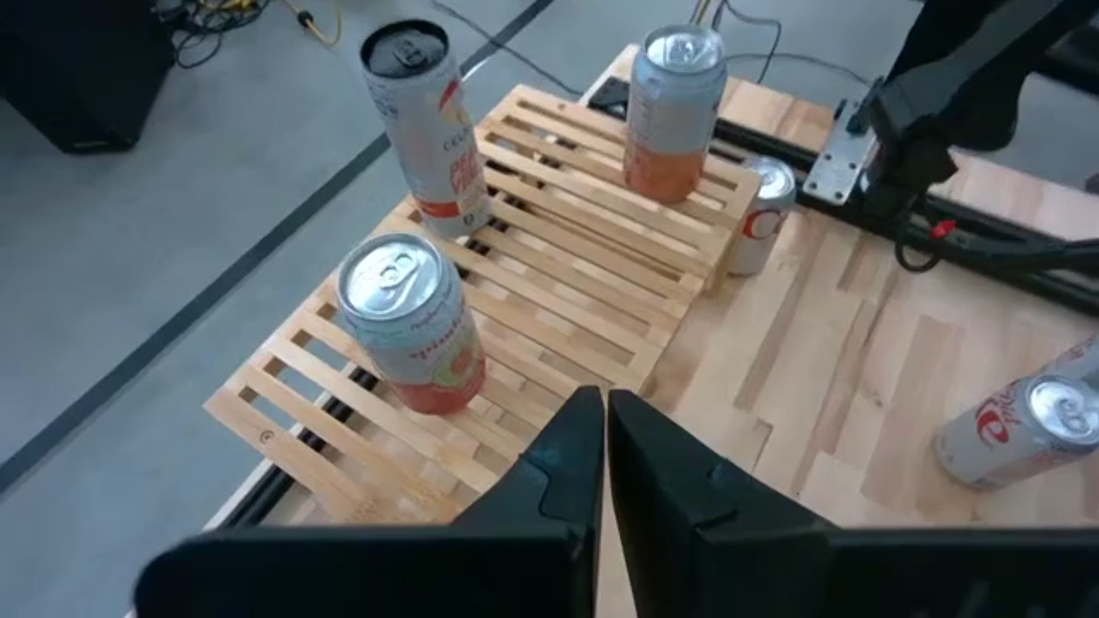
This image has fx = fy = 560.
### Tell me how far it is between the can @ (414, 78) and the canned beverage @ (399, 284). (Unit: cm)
Around 12.6 centimetres

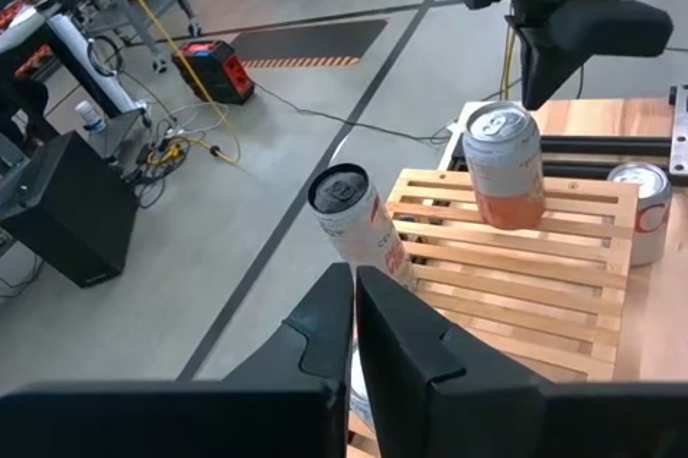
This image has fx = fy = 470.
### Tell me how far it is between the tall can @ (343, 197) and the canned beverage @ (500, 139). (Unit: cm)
Around 15.0 centimetres

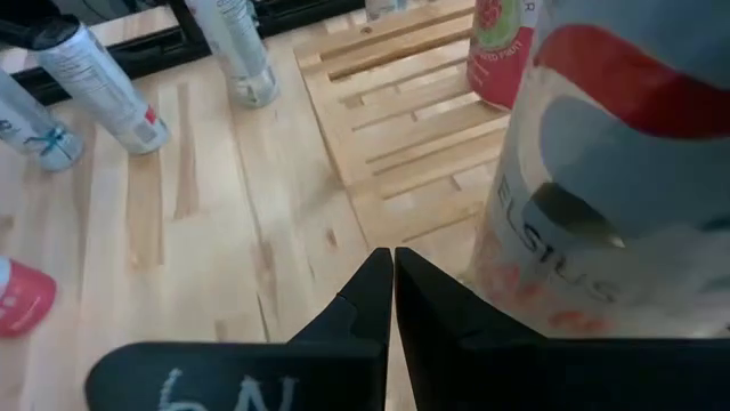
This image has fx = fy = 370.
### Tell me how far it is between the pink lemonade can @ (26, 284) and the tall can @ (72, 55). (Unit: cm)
Around 21.9 centimetres

